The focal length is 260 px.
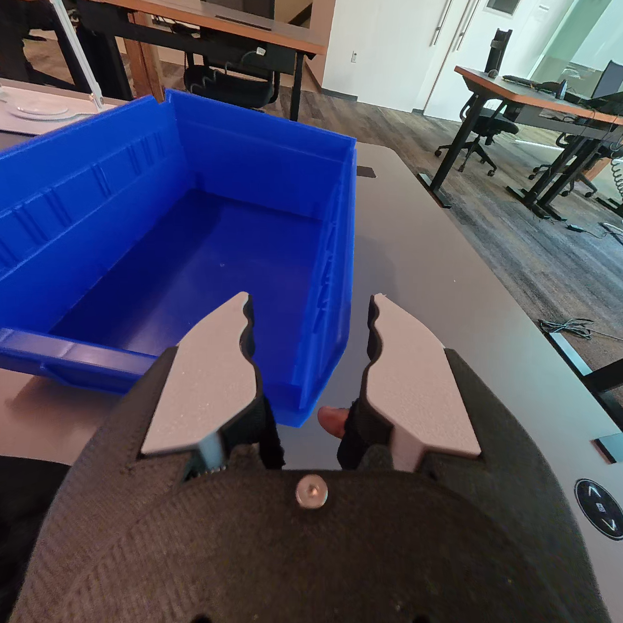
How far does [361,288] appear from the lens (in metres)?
0.290

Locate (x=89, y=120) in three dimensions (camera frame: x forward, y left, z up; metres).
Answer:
(0.200, 0.170, 0.146)

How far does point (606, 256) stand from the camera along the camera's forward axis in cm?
210.2

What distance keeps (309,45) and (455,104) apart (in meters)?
4.140

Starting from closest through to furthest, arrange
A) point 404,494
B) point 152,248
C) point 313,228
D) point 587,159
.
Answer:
point 404,494 → point 152,248 → point 313,228 → point 587,159

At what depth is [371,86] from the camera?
12.507ft

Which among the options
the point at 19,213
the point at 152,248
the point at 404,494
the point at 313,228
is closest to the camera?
the point at 404,494

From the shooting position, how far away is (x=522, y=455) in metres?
0.060

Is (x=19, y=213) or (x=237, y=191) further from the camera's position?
(x=237, y=191)

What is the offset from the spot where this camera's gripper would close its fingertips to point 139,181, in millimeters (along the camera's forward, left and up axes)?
(112, 168, 119)

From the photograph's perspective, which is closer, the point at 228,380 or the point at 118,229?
the point at 228,380

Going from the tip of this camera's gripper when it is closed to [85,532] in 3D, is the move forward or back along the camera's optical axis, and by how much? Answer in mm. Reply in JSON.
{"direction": "back", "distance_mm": 97}

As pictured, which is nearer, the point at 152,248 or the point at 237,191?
the point at 152,248

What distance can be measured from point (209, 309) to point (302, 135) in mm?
219

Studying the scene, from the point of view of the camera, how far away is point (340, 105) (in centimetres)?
359.1

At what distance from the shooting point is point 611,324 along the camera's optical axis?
1.535 metres

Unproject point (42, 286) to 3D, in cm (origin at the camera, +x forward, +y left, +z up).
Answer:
(18.3, 18.9, 1.8)

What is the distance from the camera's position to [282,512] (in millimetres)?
47

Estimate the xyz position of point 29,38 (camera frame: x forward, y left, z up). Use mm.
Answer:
(1662, 1796, 1736)

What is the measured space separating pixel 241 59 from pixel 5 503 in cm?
176.3

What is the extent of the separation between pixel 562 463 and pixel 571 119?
2.469 metres

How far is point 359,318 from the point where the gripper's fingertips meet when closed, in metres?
0.128

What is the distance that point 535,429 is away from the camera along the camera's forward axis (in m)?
0.218

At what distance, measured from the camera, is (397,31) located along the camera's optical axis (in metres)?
3.403

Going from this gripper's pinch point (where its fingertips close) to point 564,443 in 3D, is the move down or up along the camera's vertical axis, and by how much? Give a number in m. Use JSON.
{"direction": "down", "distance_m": 0.116}

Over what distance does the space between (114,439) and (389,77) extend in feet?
16.883

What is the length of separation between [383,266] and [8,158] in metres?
0.320
